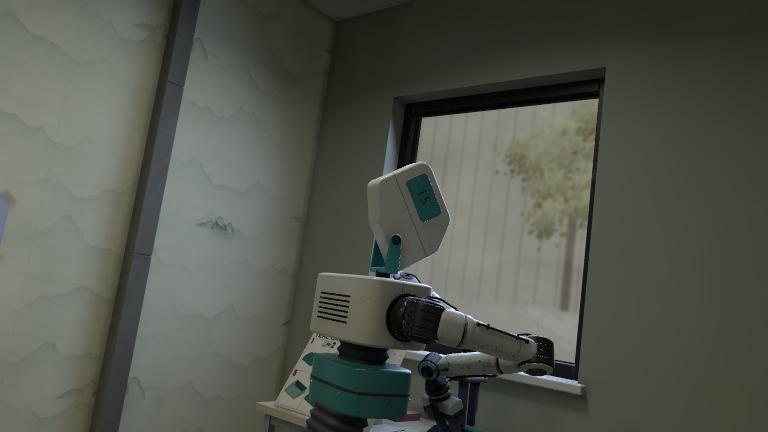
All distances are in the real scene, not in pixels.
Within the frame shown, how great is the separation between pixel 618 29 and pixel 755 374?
3.855ft

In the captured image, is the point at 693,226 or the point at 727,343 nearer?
the point at 727,343

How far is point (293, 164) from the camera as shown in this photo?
2832 millimetres

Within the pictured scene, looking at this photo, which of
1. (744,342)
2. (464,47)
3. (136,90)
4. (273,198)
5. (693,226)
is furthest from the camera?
(273,198)

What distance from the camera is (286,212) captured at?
2.80m

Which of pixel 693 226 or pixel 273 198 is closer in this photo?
pixel 693 226

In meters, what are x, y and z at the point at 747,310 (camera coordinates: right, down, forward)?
(1.009, 0.262, 1.680)

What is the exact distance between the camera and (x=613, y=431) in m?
1.84

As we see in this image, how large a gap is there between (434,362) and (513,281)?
2.57 metres

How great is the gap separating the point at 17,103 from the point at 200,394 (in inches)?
50.51

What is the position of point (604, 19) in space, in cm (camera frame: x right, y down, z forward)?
(77.3, -68.9, 212.1)

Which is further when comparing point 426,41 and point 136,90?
point 426,41

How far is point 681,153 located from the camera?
187.1cm

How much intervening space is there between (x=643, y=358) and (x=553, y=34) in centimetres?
118.6

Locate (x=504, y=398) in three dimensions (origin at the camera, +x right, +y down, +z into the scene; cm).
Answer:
(41.4, 62.8, 208.2)

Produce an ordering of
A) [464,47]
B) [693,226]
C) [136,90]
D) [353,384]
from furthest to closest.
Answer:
[464,47] → [136,90] → [693,226] → [353,384]

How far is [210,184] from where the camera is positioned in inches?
98.00

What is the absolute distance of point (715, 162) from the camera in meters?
1.80

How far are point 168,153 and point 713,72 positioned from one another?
1.87 m

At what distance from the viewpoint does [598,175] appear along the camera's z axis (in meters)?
2.02

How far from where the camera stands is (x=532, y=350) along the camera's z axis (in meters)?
1.45

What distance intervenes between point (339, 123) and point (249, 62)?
502mm

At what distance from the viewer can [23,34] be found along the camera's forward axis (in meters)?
1.95
